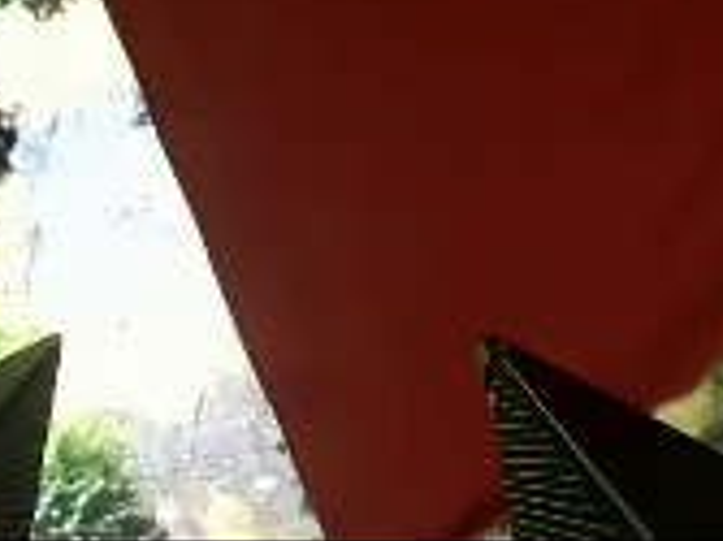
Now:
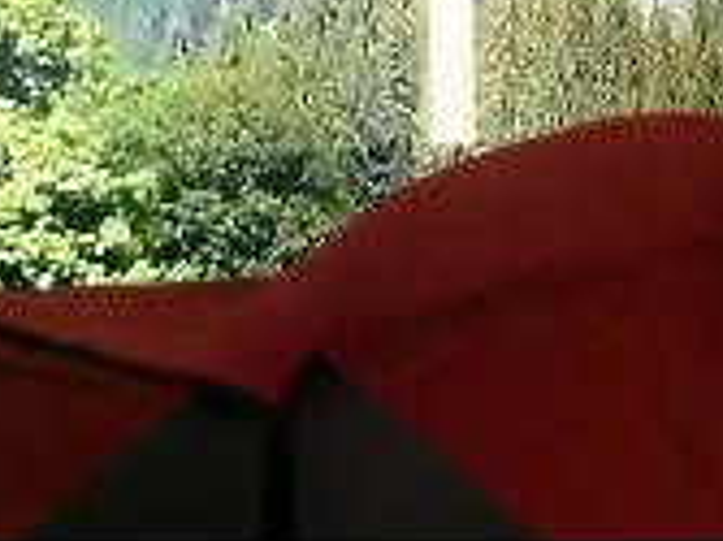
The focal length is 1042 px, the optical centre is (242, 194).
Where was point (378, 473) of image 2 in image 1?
on the gripper
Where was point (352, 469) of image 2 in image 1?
on the gripper
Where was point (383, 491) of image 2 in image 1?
on the gripper
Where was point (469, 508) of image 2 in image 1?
on the gripper
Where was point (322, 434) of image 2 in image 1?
on the gripper
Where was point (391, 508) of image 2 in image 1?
on the gripper
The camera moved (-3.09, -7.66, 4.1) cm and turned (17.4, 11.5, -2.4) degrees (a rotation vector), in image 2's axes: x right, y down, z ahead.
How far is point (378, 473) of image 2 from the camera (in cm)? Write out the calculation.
Match in image 1: it moves with the camera, so can't triangulate
Depth by eye ≈ 11.5 cm
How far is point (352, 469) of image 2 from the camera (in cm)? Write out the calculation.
Match in image 1: it moves with the camera, so can't triangulate
Depth by eye ≈ 11.8 cm
